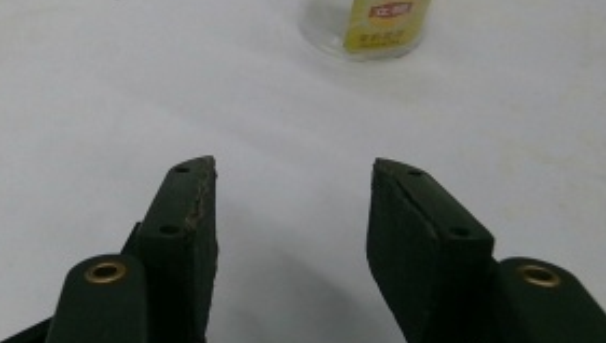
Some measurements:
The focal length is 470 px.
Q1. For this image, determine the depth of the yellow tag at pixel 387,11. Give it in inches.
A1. 6.3

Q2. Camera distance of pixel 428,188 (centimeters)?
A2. 8.6

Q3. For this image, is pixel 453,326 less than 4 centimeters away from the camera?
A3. no

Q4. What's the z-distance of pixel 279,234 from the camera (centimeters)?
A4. 12.9

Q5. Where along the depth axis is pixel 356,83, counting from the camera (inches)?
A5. 6.6

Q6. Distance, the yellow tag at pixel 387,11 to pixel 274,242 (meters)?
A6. 0.087

